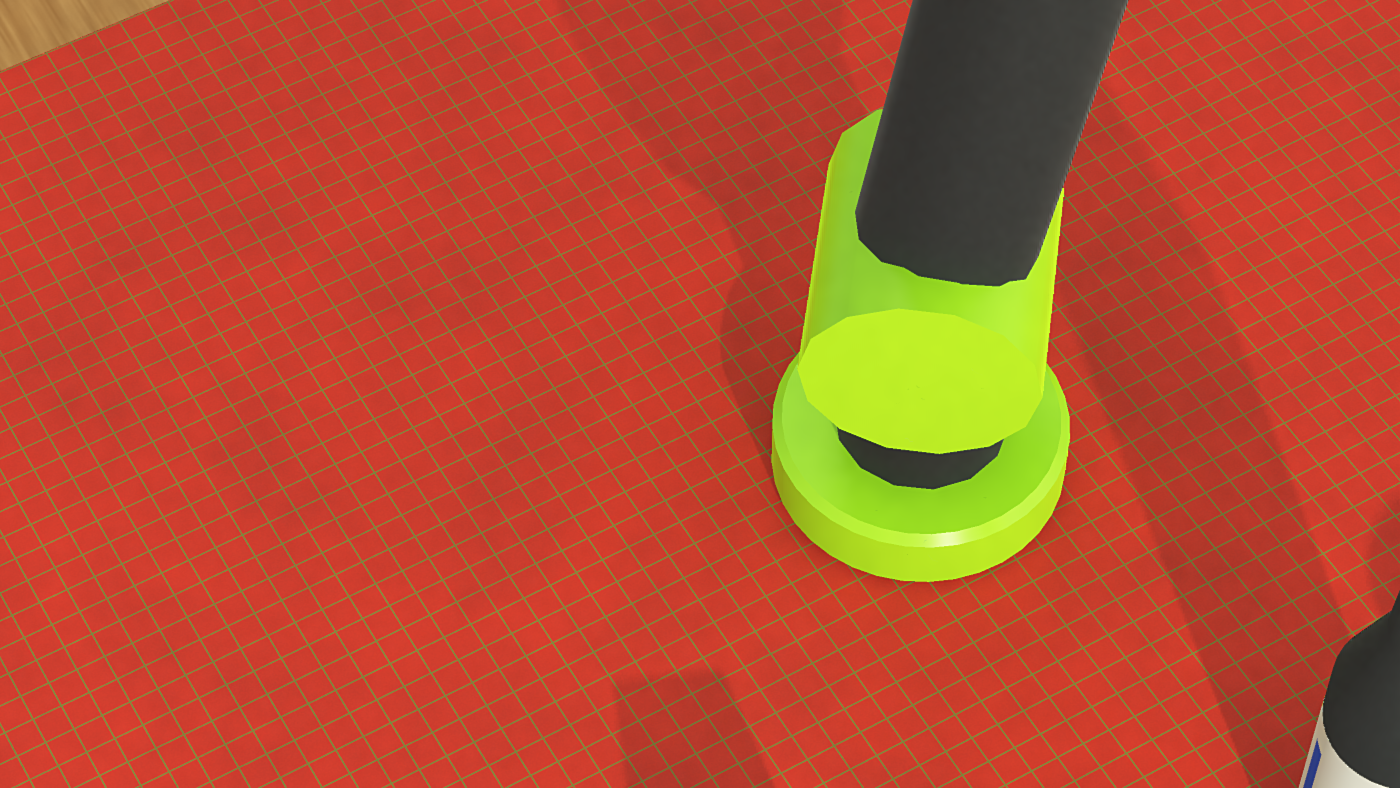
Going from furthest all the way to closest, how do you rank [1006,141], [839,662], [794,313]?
[794,313], [839,662], [1006,141]

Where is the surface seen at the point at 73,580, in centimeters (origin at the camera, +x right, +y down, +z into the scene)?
(-26.7, 8.0, 147.2)

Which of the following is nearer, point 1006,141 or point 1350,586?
point 1006,141

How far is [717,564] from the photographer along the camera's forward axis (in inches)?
58.06

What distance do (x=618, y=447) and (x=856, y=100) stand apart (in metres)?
0.225

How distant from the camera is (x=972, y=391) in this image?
136.5 cm

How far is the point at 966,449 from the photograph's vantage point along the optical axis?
4.588 feet

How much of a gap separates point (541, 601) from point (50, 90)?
1.218 ft

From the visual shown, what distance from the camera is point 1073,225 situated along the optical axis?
1.579m

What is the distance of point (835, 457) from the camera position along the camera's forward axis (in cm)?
146.4

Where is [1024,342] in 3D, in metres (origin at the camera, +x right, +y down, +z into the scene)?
(0.126, -0.020, 1.343)

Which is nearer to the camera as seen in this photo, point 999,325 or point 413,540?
point 999,325

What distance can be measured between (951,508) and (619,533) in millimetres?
145

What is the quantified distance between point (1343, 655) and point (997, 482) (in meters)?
0.218

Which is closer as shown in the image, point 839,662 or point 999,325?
point 999,325

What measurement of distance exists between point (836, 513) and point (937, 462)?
0.048 m

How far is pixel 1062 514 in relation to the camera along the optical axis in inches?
58.61

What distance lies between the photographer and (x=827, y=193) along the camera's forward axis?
4.626 ft

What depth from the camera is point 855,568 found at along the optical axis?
58.00 inches

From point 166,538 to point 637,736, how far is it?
0.741 ft

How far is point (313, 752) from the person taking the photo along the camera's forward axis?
1.423 meters

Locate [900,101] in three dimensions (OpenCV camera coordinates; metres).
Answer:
(0.075, -0.109, 1.284)

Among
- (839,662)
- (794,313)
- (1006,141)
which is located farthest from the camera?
(794,313)
